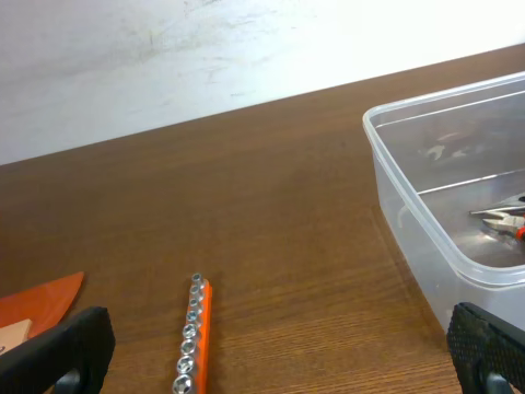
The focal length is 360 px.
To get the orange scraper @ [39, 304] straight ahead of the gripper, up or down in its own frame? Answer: Shift down.
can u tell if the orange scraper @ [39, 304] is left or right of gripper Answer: Should be left.
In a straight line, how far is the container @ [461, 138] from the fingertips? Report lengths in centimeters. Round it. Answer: approx 29 centimeters
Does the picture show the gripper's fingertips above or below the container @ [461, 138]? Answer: In the picture, the gripper's fingertips are below the container @ [461, 138].
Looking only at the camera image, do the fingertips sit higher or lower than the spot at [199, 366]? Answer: In the camera image, the fingertips appear higher than the spot at [199, 366].
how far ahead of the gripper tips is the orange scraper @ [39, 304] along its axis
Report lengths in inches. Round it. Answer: It's 7 inches.
